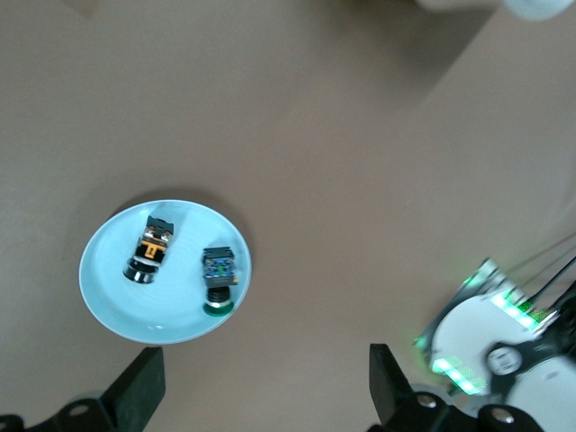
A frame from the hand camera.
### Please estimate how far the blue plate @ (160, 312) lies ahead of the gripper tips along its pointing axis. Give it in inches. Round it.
10 in.

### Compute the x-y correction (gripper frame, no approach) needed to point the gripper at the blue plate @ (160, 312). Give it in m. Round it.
Left by 0.15 m and down by 0.08 m.

